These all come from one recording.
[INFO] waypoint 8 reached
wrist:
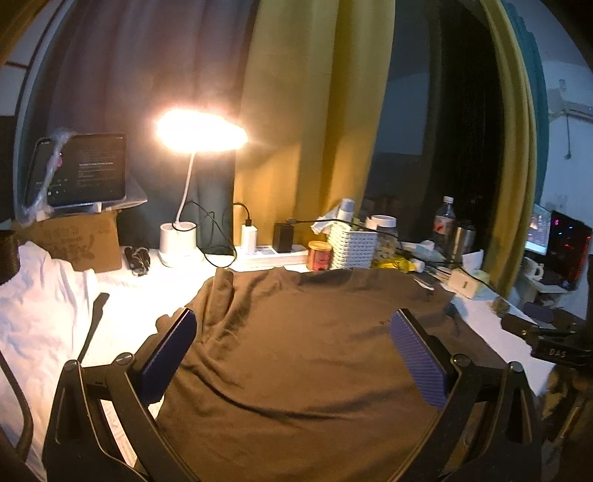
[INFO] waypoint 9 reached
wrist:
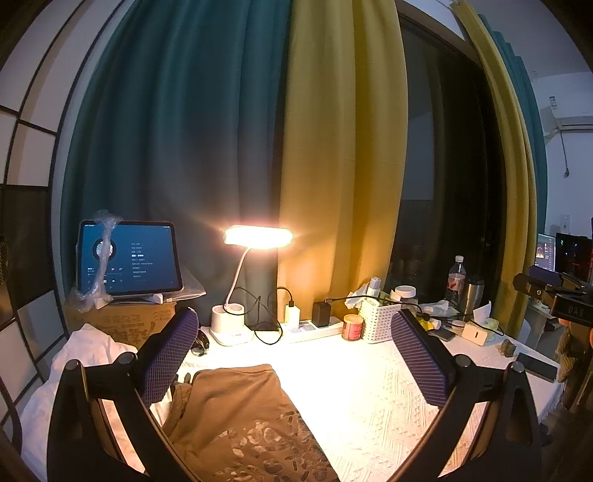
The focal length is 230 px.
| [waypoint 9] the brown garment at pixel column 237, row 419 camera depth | 26.8 cm |
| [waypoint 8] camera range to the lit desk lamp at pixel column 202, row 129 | 32.0 cm |
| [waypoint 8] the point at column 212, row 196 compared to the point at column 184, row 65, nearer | The point at column 184, row 65 |
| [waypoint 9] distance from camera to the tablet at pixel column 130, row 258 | 38.8 cm |
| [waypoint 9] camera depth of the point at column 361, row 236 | 61.8 cm |
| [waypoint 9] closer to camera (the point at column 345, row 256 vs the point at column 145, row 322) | The point at column 145, row 322 |
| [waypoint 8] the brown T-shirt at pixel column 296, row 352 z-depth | 28.4 cm |
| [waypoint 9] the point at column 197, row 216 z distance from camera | 49.7 cm |
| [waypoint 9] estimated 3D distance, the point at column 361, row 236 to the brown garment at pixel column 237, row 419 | 53.4 cm |
